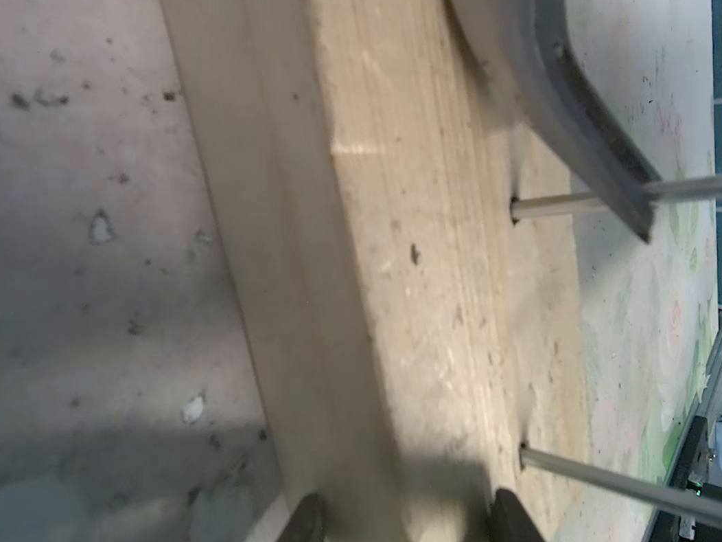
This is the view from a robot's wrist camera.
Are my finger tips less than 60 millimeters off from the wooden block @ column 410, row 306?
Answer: yes
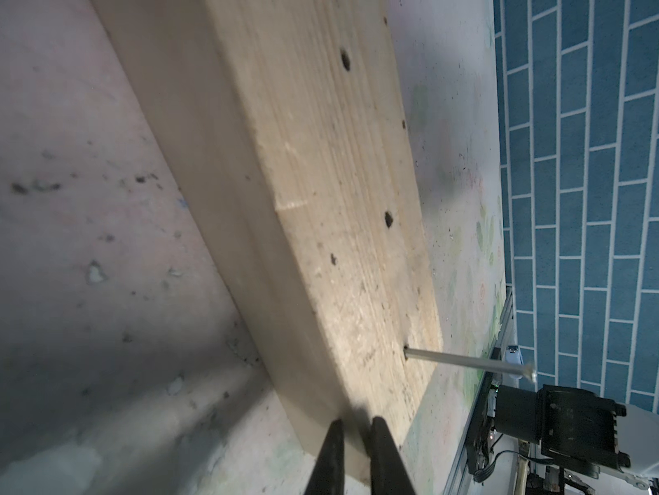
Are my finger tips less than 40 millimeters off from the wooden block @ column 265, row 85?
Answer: no
